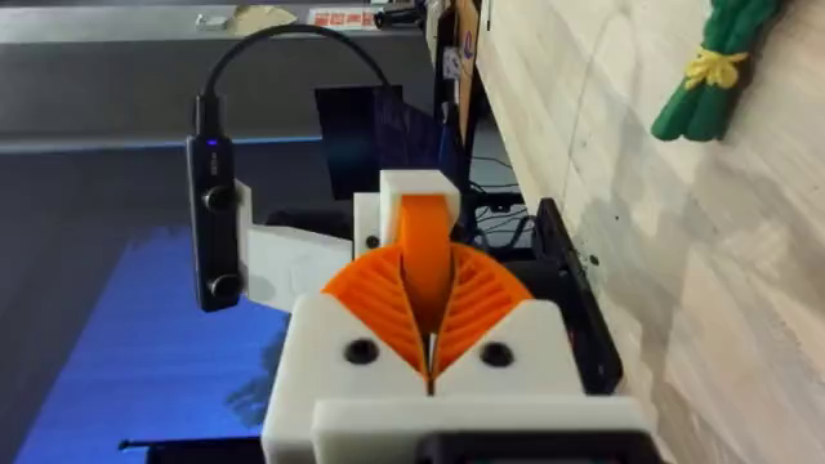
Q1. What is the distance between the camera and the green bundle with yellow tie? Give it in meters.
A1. Approximately 0.231m.

